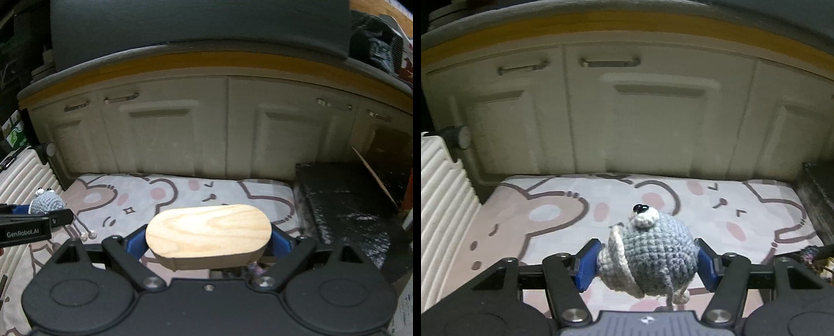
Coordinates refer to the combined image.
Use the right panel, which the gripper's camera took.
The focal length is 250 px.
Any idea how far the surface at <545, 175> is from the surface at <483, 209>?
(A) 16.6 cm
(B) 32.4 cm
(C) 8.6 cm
A
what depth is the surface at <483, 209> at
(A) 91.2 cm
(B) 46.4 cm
B
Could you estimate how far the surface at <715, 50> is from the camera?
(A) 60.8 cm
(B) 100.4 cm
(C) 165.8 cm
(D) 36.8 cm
D
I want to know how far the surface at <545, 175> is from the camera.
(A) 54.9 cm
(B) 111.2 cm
A
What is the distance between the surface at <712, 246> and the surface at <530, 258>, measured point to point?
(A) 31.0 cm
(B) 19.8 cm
A
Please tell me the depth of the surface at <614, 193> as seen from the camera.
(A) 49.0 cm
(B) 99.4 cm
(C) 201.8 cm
A
